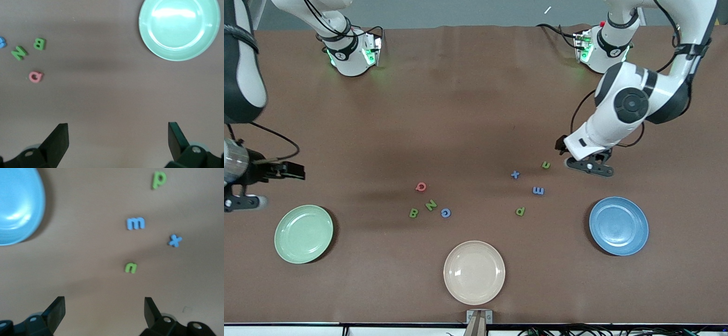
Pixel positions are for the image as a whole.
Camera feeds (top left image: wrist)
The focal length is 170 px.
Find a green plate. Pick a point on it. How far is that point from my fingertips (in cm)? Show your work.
Where the fingertips would meet: at (118, 125), depth ~ 16.4 cm
Green plate: at (179, 19), depth ~ 43.3 cm
Ahead = object depth - fingertip depth = 43.3 - 16.4 = 26.9 cm
Right of the fingertips ~ 14.0 cm
Down from the fingertips ~ -17.2 cm
Distance = sqrt(ahead**2 + right**2 + down**2) = sqrt(26.9**2 + 14.0**2 + (-17.2)**2) = 34.9 cm
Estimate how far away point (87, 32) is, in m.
0.451
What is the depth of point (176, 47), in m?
0.450
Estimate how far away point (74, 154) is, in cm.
55.8
